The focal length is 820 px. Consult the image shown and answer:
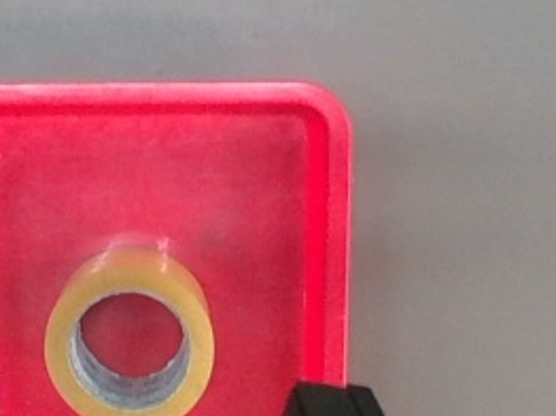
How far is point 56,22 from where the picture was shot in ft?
1.726

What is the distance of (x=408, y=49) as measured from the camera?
1.836ft

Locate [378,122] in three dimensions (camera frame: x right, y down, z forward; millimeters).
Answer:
(66, -59, 567)

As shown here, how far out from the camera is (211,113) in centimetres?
54.9

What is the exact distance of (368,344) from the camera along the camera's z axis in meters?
0.598

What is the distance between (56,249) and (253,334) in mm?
149

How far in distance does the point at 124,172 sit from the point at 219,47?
10.6 centimetres

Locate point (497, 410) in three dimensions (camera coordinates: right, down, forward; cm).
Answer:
(15.2, 14.2, 61.9)

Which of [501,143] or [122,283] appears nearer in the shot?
[122,283]

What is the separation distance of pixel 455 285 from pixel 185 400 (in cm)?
20.3

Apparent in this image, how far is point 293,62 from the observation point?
552mm

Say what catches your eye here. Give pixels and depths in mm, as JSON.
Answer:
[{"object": "red tray", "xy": [313, 272], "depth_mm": 573}]

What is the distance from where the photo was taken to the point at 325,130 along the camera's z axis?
21.19 inches

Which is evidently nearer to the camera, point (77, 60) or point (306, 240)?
point (77, 60)

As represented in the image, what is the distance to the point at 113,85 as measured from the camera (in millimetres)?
521

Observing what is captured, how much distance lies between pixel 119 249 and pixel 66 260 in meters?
0.038

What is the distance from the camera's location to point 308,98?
1.742 feet

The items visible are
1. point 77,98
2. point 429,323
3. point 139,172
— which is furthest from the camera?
point 429,323
